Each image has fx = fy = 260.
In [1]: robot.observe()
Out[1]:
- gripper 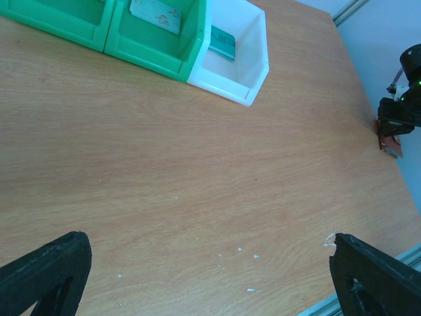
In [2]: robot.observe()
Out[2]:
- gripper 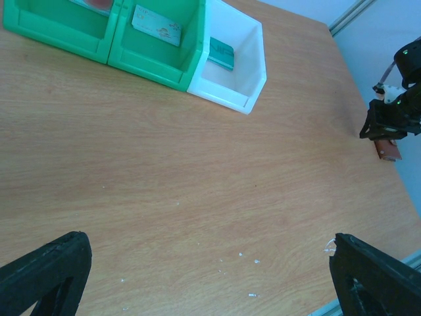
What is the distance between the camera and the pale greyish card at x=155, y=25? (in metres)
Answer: around 0.464 metres
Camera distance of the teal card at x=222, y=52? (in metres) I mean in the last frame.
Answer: around 0.521 metres
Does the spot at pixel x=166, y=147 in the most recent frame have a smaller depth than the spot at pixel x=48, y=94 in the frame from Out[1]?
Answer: nope
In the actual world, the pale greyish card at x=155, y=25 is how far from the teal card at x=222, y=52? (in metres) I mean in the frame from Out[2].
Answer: around 0.140 metres
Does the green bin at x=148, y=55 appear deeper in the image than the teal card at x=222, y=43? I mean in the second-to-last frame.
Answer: nope
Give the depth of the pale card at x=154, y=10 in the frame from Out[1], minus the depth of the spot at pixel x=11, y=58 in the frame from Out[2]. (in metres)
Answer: 0.123 metres
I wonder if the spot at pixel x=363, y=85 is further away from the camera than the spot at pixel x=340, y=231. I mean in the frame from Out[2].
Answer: yep
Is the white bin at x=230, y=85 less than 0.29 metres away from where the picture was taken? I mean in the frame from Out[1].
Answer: nope
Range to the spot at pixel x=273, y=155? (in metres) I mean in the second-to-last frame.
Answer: around 0.465 metres
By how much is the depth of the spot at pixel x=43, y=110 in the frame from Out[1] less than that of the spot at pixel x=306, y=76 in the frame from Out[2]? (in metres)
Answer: 0.348 metres
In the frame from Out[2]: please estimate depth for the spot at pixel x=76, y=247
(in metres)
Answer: around 0.085 metres
